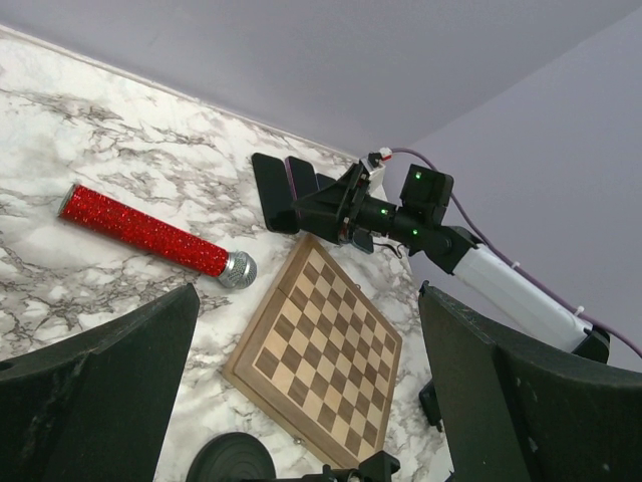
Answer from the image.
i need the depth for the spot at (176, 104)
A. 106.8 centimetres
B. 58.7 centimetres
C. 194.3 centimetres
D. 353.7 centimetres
B.

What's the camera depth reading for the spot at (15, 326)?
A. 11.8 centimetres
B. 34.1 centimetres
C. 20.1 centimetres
B.

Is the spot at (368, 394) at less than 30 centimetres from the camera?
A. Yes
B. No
B.

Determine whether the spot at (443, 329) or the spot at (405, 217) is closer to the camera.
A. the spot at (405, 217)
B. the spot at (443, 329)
B.

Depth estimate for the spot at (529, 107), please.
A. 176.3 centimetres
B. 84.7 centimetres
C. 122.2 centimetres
B.

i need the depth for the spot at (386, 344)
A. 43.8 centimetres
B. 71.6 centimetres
B.

